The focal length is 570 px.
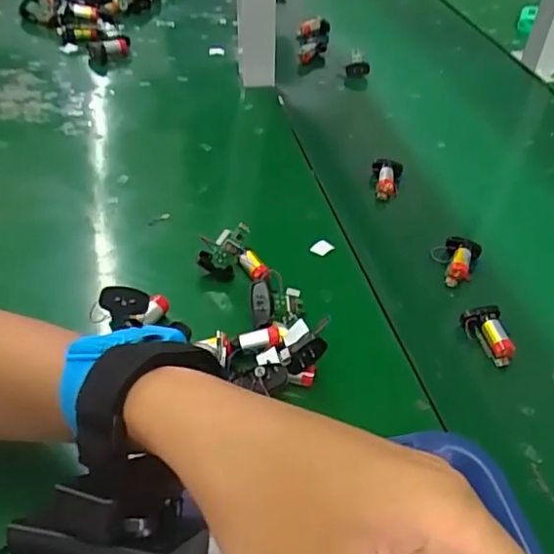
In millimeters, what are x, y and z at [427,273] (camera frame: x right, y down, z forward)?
(142, -3, 524)

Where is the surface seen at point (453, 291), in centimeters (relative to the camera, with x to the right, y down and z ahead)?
(15.9, 1.3, 50.2)

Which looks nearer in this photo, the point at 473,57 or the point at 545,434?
the point at 545,434

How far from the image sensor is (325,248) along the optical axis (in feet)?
1.709

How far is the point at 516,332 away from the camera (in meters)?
0.460

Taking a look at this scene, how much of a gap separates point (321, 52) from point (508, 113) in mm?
294

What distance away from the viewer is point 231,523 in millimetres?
180

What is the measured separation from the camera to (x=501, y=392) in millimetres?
421

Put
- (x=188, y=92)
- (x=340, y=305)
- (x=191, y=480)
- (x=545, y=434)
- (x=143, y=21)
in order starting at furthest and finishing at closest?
(x=143, y=21) > (x=188, y=92) > (x=340, y=305) > (x=545, y=434) > (x=191, y=480)

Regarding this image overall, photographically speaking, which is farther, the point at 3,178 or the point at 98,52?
the point at 98,52

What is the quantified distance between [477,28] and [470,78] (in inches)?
6.00

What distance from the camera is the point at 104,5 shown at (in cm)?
82.9

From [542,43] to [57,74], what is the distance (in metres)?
0.662

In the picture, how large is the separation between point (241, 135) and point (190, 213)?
0.509 feet

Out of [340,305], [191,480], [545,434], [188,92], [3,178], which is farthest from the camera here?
[188,92]

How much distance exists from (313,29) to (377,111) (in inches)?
9.68

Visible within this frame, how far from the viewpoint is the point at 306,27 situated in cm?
85.0

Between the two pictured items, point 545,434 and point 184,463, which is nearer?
point 184,463

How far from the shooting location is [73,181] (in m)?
0.562

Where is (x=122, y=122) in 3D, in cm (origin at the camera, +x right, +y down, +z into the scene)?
(-17.5, -17.7, 66.9)

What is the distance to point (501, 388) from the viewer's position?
0.424 m

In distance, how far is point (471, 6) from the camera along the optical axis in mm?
981

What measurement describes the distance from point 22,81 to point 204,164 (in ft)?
0.832
